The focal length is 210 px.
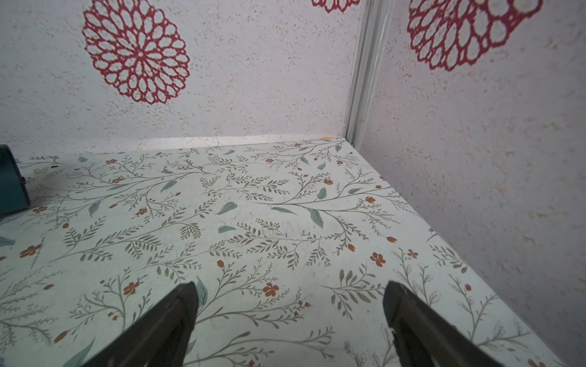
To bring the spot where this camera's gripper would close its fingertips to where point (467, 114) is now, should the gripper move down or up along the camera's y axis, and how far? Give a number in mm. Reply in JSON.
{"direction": "up", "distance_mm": 135}

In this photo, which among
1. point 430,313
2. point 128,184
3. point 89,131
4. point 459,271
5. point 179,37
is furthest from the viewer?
point 89,131

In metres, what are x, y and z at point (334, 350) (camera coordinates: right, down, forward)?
(0.037, 0.135, 0.174)

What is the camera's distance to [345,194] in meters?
0.35

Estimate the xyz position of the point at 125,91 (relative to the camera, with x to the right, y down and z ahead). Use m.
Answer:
(-0.332, -0.165, 0.412)

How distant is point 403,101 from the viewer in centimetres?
39.1

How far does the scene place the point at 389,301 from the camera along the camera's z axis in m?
0.10

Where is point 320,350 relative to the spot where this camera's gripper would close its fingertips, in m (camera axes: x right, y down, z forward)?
(0.025, 0.084, 0.078)

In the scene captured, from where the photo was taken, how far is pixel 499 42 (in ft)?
0.80

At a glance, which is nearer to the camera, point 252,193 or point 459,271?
point 459,271

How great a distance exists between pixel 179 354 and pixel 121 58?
491 mm

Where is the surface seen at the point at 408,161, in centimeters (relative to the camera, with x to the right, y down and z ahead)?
(22.7, -3.3, 39.4)

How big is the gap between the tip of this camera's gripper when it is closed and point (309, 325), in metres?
0.12

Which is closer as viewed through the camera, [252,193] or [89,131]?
[252,193]

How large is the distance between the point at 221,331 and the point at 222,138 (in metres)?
0.40

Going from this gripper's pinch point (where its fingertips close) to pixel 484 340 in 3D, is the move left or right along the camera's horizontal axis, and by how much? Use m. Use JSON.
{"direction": "right", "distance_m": 0.172}

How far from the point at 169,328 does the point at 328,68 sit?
19.96 inches

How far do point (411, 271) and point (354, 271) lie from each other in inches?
2.62

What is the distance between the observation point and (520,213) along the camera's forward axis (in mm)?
240

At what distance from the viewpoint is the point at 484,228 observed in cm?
27.7

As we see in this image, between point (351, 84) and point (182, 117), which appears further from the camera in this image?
point (351, 84)

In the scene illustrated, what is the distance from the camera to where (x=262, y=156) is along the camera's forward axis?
0.45 meters

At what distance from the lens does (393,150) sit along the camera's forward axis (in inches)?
16.97

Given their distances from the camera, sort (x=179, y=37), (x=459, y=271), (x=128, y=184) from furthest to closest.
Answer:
(x=179, y=37) > (x=128, y=184) > (x=459, y=271)

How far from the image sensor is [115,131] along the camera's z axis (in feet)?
1.45

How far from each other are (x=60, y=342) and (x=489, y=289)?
40.6 cm

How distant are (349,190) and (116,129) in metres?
0.50
